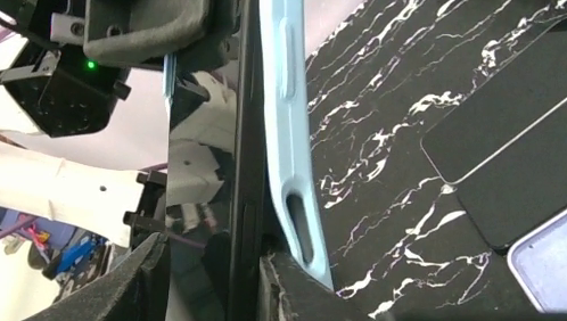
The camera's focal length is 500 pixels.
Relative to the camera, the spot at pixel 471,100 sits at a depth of 43 cm.
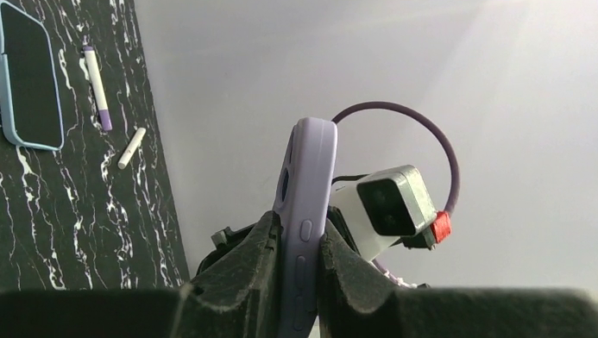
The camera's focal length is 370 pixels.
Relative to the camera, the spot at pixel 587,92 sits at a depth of 78 cm.
